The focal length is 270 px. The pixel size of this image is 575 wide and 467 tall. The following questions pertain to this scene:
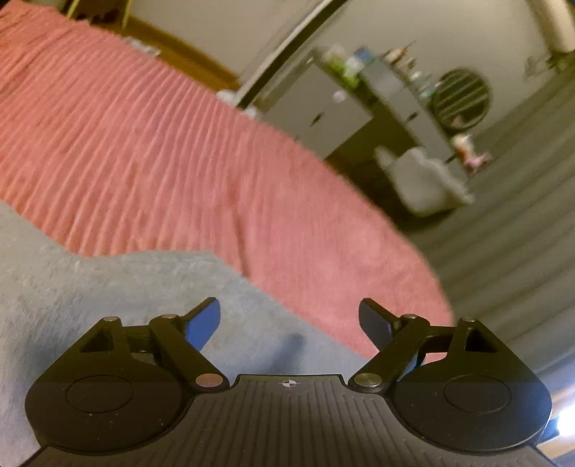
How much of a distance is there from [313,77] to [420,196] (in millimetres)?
755

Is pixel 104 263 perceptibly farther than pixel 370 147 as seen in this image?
No

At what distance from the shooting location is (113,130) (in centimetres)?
21.5

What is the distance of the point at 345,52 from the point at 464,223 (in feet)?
3.783

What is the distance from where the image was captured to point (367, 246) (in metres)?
0.417

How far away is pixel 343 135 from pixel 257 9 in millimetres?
852

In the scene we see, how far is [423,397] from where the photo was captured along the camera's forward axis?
0.050m

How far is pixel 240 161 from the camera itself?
31.6 cm

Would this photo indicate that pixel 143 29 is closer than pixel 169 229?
No

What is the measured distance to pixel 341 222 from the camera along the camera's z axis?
396 mm

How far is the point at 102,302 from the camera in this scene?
126 mm

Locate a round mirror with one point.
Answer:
(462,95)

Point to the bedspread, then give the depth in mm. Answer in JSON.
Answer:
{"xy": [180, 162], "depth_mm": 257}

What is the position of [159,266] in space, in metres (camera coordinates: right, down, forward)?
(-0.084, 0.018, 0.162)

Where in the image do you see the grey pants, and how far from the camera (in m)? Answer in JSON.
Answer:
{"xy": [108, 287], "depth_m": 0.131}

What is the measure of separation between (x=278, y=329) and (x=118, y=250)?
0.452 ft

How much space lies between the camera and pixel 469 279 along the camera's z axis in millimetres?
1140

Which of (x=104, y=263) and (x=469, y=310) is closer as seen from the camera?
(x=104, y=263)

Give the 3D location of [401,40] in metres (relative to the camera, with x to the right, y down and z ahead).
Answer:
(0.626, -1.085, 1.073)

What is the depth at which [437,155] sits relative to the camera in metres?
1.247
